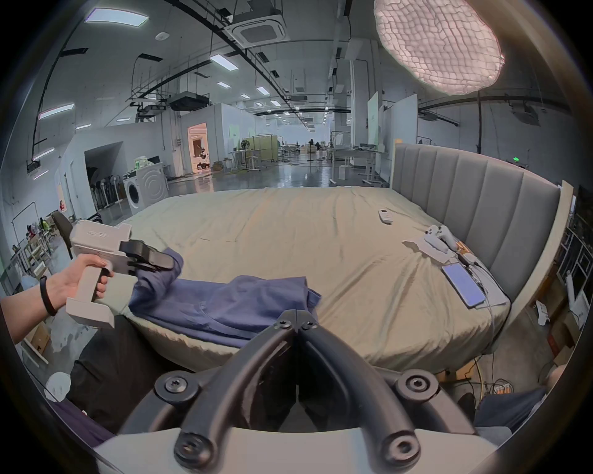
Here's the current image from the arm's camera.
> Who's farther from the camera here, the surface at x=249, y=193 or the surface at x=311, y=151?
the surface at x=311, y=151
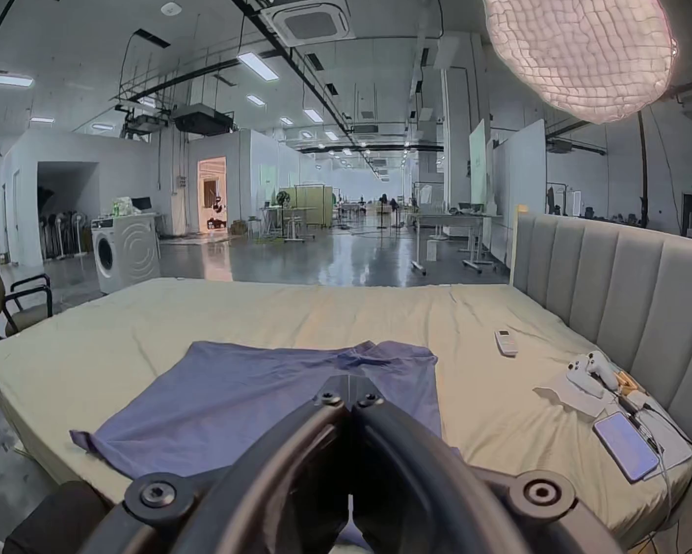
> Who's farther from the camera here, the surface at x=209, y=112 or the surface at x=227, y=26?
the surface at x=209, y=112
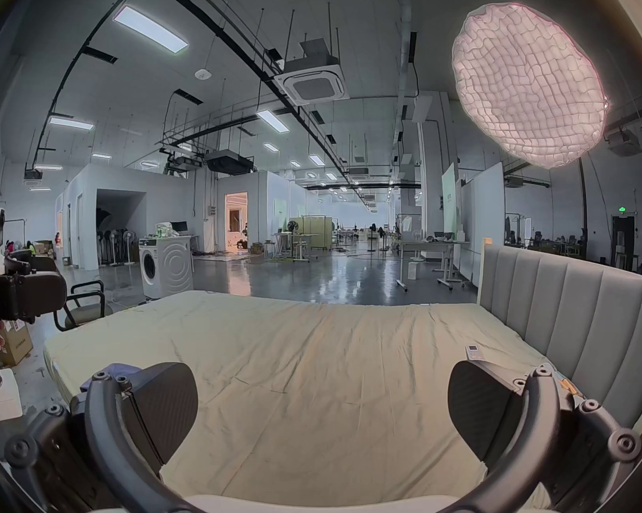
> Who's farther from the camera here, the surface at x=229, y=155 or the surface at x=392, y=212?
the surface at x=392, y=212
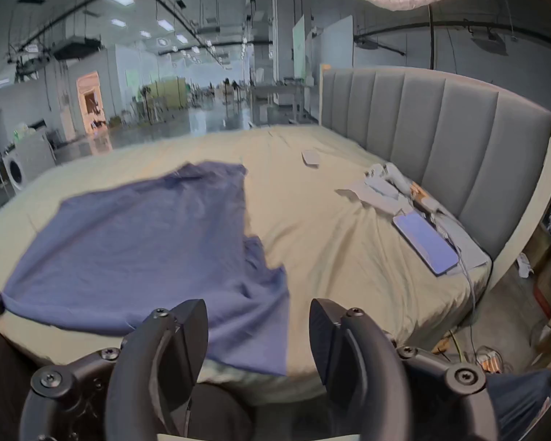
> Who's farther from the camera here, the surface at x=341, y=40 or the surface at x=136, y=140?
the surface at x=136, y=140
